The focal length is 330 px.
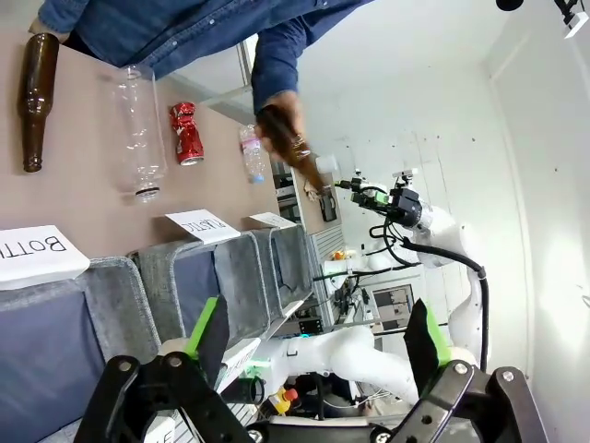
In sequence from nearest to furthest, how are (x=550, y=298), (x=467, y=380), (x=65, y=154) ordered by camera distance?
(x=467, y=380) → (x=65, y=154) → (x=550, y=298)

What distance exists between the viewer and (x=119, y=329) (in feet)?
1.339

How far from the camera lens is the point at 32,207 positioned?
33.8cm

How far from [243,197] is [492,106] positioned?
2739mm

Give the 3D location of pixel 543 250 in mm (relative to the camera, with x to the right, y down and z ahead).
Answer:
(2104, 206, 2284)

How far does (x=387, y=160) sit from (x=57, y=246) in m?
2.918

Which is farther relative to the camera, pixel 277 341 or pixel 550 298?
pixel 550 298

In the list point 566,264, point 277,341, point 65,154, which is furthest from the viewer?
point 566,264

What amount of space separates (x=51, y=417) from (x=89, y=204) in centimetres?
30.8

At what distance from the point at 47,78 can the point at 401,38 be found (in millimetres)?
2457

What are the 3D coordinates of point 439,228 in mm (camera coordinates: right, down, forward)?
(389, 6, 847)

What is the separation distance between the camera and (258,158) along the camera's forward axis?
963 mm

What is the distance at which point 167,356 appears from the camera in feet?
0.348

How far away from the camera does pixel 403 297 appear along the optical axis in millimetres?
2399

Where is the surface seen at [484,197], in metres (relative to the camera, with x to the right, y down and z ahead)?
(1.686, -0.252, 2.650)

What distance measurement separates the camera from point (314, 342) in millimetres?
947

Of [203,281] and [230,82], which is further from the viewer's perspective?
[230,82]

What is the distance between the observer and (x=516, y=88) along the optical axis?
2.161 meters

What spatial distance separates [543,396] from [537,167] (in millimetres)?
2175

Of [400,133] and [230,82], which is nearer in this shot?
[230,82]

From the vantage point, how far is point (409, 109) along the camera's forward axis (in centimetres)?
282.1

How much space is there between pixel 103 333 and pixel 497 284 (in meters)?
3.100

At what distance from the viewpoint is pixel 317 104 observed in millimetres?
3111
